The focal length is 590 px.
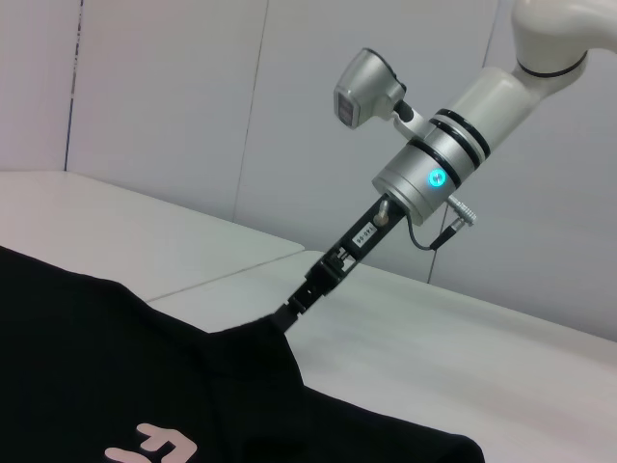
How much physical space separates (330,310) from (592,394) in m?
0.291

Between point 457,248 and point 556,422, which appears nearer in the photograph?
point 556,422

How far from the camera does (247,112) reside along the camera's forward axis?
1.010 metres

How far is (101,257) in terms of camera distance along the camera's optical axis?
2.396 ft

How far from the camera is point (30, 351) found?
0.473 meters

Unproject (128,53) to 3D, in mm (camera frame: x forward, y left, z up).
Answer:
(1068, 313, 328)

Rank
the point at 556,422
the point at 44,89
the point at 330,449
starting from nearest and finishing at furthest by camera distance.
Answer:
the point at 330,449 → the point at 556,422 → the point at 44,89

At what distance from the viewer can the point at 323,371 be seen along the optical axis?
54.3cm

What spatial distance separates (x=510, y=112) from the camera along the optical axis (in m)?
0.477

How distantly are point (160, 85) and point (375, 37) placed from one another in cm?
39.8

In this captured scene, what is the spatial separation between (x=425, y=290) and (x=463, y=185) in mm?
171

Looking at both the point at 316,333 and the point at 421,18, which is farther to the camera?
the point at 421,18

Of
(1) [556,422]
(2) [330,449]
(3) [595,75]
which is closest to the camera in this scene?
(2) [330,449]

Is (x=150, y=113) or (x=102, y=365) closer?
(x=102, y=365)

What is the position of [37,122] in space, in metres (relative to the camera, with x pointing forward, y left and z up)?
(1.080, 0.482, 0.204)

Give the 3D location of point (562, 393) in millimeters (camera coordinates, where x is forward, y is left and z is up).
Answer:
(596, -262, -159)

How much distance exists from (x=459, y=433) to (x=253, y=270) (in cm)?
38.8

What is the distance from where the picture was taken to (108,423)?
399mm

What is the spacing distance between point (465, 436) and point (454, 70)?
0.575 m

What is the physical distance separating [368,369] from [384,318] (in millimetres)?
157

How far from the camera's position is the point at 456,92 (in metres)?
0.876

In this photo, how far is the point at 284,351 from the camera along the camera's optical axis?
0.509 m

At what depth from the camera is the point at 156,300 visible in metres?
0.634
